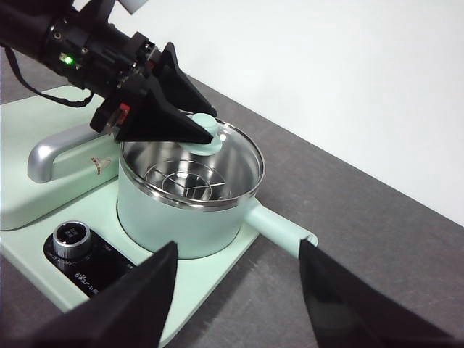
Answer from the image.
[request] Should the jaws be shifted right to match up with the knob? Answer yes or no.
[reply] No.
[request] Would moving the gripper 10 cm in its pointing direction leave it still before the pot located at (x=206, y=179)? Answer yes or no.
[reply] Yes.
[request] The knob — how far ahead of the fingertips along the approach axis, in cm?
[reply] 17.3 cm.
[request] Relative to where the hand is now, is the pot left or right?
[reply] Left.
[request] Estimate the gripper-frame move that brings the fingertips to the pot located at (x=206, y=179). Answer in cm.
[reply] Left: 4.0 cm / down: 8.9 cm / forward: 28.7 cm.
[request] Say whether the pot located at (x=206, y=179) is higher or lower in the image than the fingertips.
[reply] Higher.
